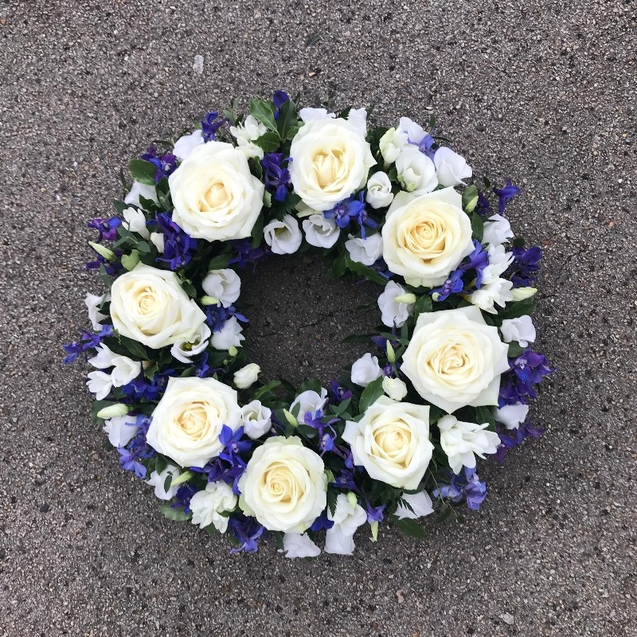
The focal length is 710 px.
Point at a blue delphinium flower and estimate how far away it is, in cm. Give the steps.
Location: (276, 174)
Edge pixels: (271, 153), (283, 201)
Apparent span = √((283 - 271)² + (201 - 153)²) = 49 px
Actual span ≈ 4.2 cm
Distance from the camera = focal length · actual span / apparent span = 710 · 4.2 / 49 = 60.9 cm
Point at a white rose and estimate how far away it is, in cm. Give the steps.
Location: (455, 359)
Edge pixels: (417, 320), (497, 403)
Apparent span = √((497 - 417)² + (403 - 320)²) = 115 px
Actual span ≈ 9.5 cm
Distance from the camera = focal length · actual span / apparent span = 710 · 9.5 / 115 = 58.7 cm
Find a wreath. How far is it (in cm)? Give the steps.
Location: (310, 426)
Edge pixels: (87, 267), (537, 382)
Apparent span = √((537 - 87)² + (382 - 267)²) = 464 px
Actual span ≈ 40.4 cm
Distance from the camera = focal length · actual span / apparent span = 710 · 40.4 / 464 = 61.8 cm
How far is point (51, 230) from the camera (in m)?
0.731
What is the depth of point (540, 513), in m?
0.713
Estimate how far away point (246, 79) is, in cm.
72.5
